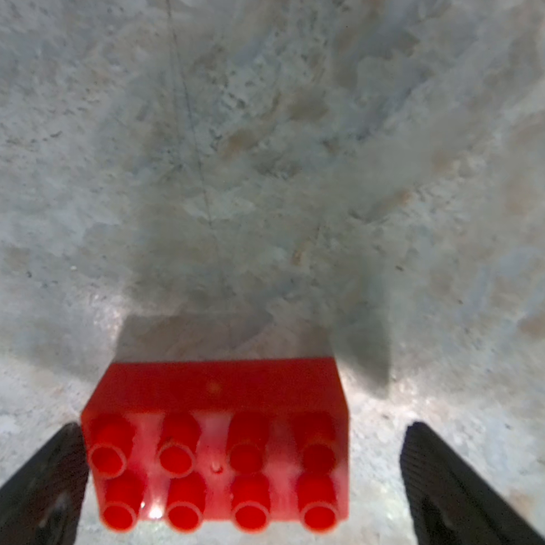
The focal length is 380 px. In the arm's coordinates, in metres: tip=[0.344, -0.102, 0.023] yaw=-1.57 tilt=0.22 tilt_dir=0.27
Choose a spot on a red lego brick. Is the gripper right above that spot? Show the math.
Red lego brick: at (211, 438)
Spot straight below the gripper: (244, 437)
Offset right in the picture ≈ -0.007 m
Offset up in the picture ≈ 0.005 m
Picture right, in the arm's axes = (cos(yaw), sin(yaw)) = (cos(-1.57), sin(-1.57)) = (0.001, -1.000)
Picture up, in the arm's axes = (-sin(yaw), cos(yaw)) = (1.000, 0.001)
Move = offset right × picture right + offset up × picture up = -0.007 × (0.001, -1.000) + 0.005 × (1.000, 0.001) = (0.005, 0.007) m
New position = tip + move = (0.344, -0.102) + (0.005, 0.007) = (0.349, -0.095) m
Length of the move = √(0.005² + 0.007²) = 0.009 m
Lined up (within 0.02 m)? 0.009 < 0.02, so yes
